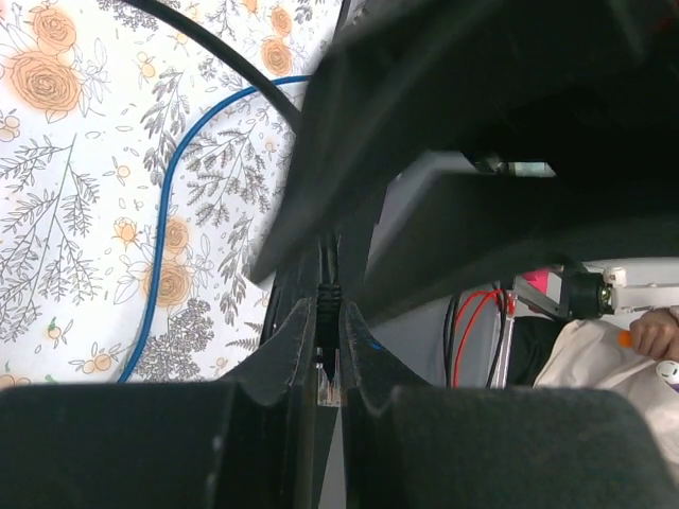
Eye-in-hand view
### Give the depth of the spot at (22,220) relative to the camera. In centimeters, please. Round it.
29 centimeters

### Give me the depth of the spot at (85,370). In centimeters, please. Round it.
31 centimeters

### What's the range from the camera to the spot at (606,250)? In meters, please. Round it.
0.11 meters

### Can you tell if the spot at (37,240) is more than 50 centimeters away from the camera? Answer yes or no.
no

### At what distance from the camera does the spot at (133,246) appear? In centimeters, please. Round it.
34 centimeters

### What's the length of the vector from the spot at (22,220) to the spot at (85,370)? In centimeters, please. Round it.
12 centimeters

